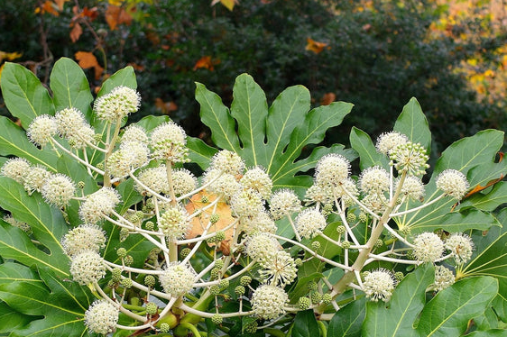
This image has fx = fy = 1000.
- the orange autumn leaf seen at column 206, row 216 physical width (m): 0.072
- the round white flower ball seen at column 269, row 302 grasp width (m): 0.034
- the orange autumn leaf seen at column 206, row 216 ↔ the round white flower ball seen at column 269, row 302 distance (m): 0.158
